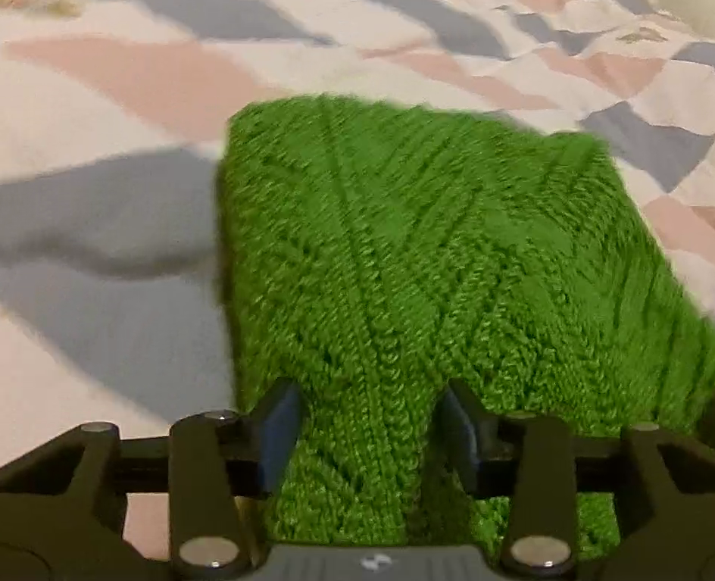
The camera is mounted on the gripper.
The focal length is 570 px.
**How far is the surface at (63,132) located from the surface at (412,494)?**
206 mm

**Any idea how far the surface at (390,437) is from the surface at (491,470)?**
45 mm

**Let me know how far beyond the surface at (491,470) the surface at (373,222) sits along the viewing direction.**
85 mm

